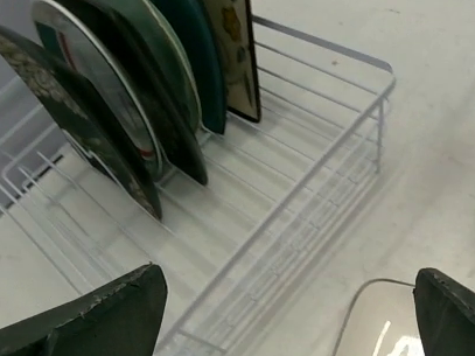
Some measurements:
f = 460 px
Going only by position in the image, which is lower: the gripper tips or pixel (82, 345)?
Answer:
In the image, pixel (82, 345) appears lower than the gripper tips.
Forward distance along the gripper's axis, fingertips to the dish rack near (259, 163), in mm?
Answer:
The dish rack near (259, 163) is 296 mm ahead.
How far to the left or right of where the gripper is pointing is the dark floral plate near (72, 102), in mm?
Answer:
For the dark floral plate near (72, 102): 182 mm left.
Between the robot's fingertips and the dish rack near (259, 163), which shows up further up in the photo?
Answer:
In the photo, the dish rack near (259, 163) appears further up.
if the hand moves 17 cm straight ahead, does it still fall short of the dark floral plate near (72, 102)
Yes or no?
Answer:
Yes.
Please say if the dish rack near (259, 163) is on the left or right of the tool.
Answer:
Left.
